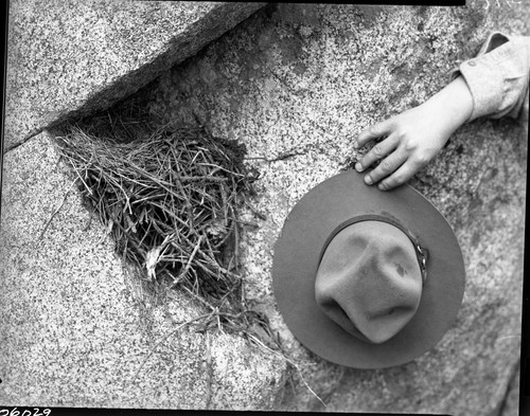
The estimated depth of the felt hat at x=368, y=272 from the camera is 1.46 metres.
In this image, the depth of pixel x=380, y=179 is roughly 1.57 metres.
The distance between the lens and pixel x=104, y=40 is 1.53 metres.
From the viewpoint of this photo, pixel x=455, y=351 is 1.72 metres away.
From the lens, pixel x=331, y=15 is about 1.59 metres away.
